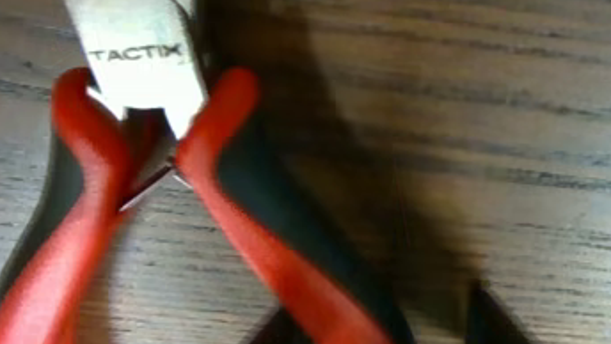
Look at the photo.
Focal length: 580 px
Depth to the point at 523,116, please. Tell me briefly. Along the camera's viewing axis, the point at 523,116 is 75 mm out.
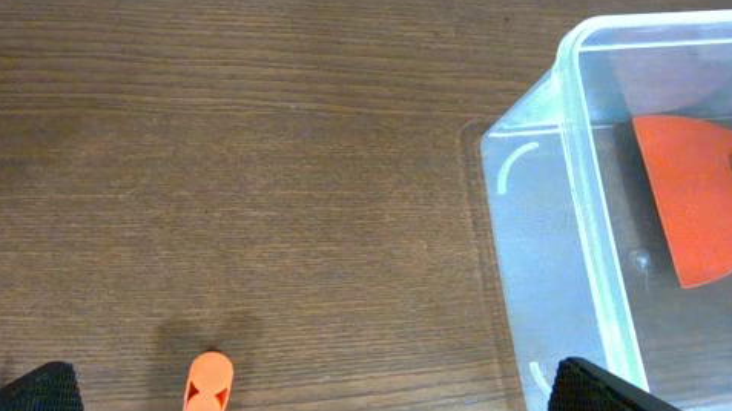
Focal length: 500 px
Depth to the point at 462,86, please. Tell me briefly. Along the camera's viewing axis, the point at 462,86 is 296 mm out.
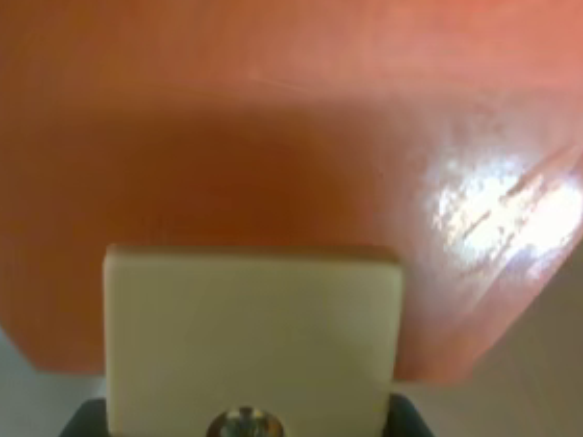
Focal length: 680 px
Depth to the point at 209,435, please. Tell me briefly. Along the camera's viewing axis, the point at 209,435 is 76 mm out.
